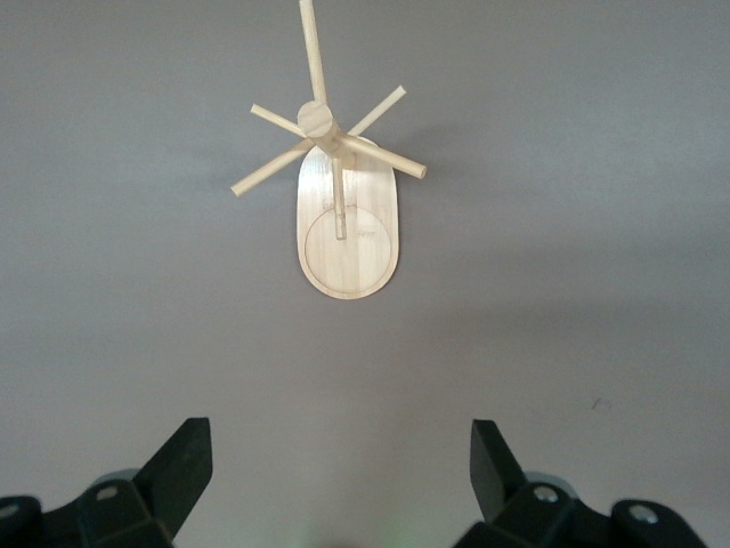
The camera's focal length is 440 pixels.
> distance camera pixel <710, 241>
(Unit: cm) Tell me briefly.
Somewhere near 59.6 centimetres.
> Distance of pixel <319, 367> relative to pixel <529, 134> (cm)? Tell me briefly.
approx 43.0 centimetres
> depth from camera for pixel <529, 134>
(Unit: cm) Answer in a sentence.
Its depth is about 58.1 centimetres.
